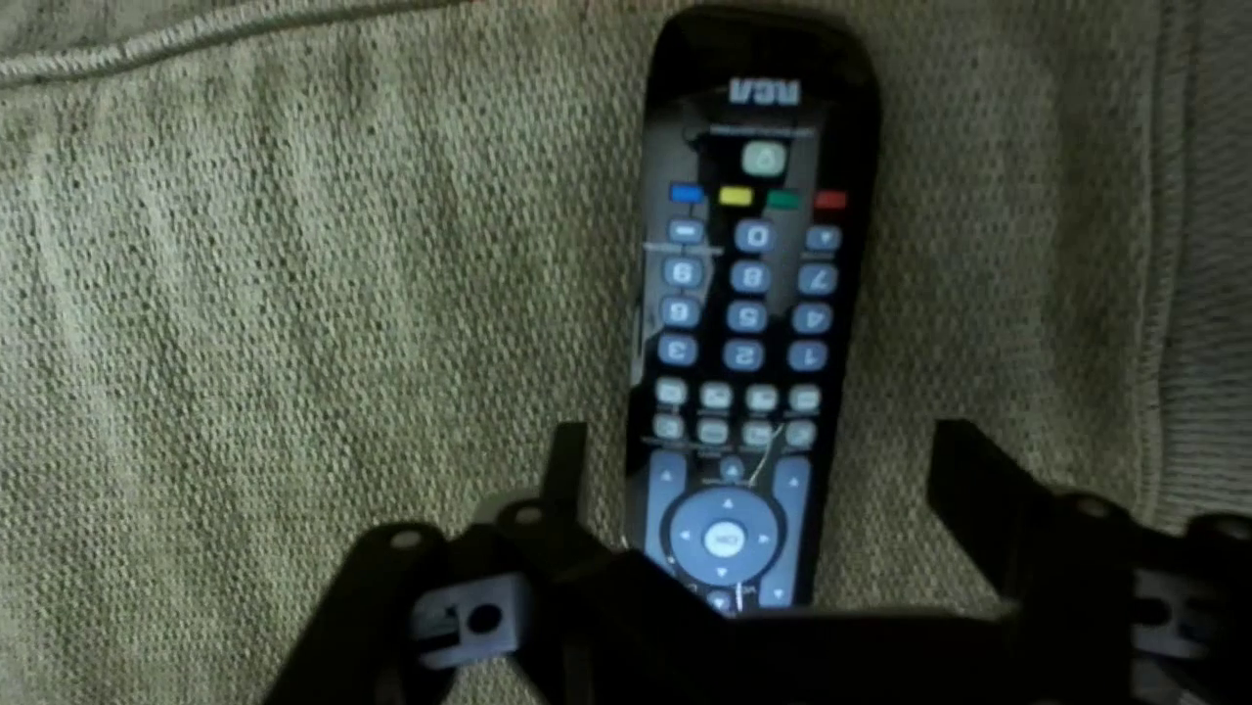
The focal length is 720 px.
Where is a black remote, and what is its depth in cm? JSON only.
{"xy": [763, 86], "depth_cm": 14.2}
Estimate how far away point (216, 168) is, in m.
0.18
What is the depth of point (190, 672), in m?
0.22
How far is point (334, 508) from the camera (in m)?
0.20
